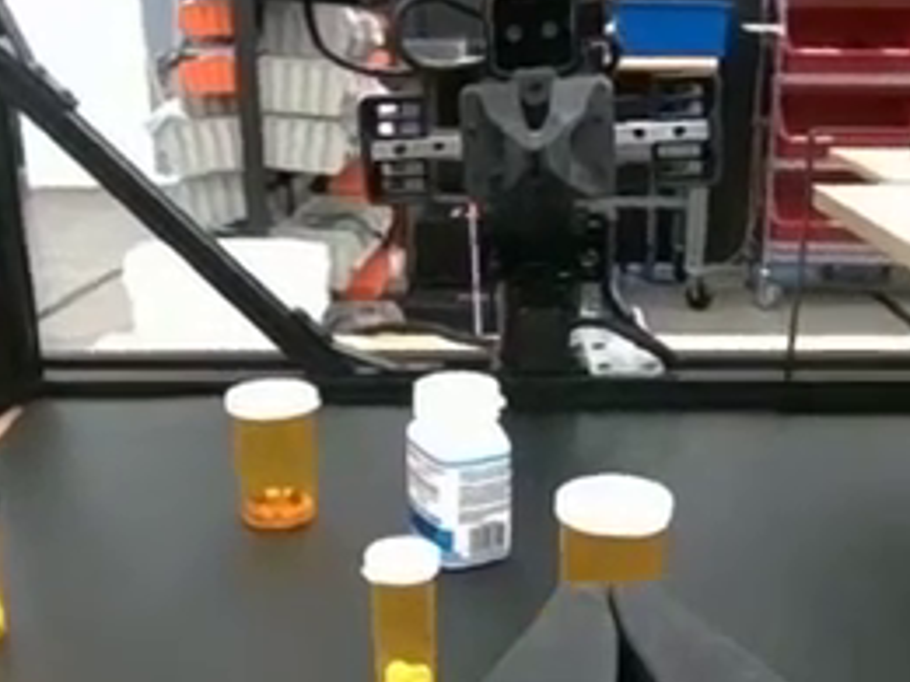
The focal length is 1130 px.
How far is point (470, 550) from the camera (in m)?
0.530
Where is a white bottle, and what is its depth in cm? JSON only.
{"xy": [460, 442], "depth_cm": 51.4}
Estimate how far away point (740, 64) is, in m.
4.389
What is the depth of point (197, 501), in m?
0.609
